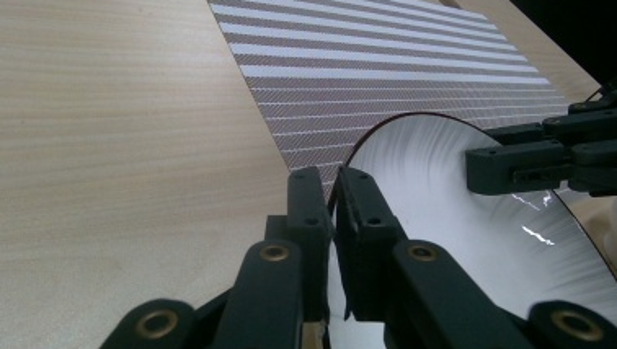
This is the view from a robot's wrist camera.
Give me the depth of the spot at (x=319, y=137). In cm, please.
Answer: About 23.0 centimetres.
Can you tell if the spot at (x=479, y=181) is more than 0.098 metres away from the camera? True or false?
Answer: true
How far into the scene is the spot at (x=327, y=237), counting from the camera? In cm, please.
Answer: 8.1 centimetres, roughly.
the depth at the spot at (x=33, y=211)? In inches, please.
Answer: Estimated at 5.3 inches.
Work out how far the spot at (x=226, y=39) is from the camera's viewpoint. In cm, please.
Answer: The depth is 24.8 centimetres.
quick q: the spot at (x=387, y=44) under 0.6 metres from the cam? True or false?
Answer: true
